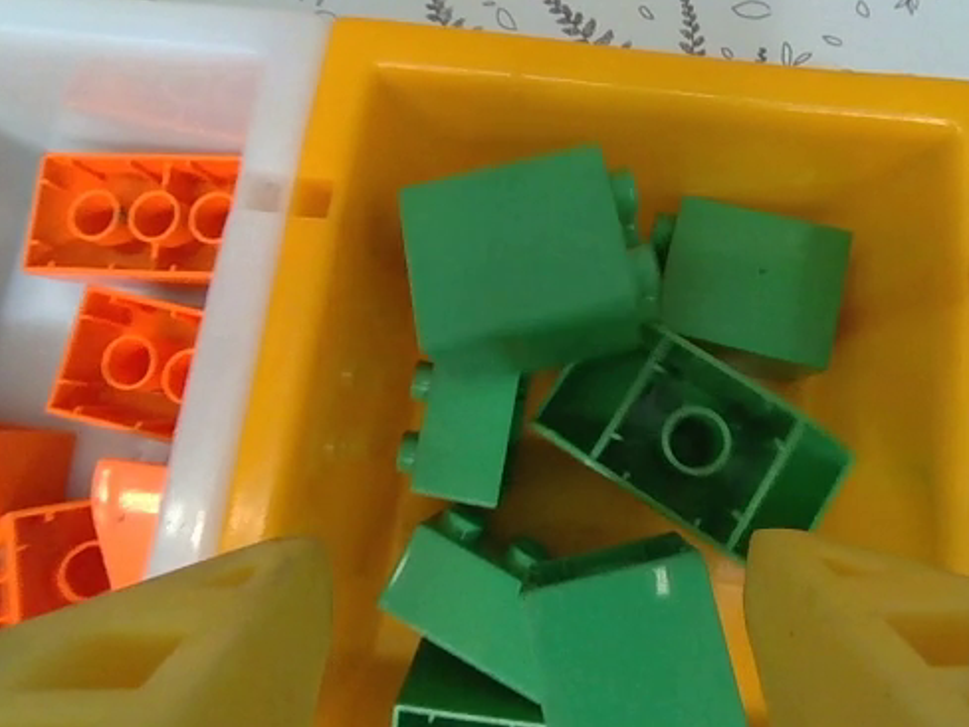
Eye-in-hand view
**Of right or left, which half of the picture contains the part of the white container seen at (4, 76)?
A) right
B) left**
B

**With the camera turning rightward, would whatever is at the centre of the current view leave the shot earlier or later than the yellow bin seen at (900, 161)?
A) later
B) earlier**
B

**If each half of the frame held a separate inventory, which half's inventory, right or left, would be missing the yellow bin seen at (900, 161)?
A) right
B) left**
B

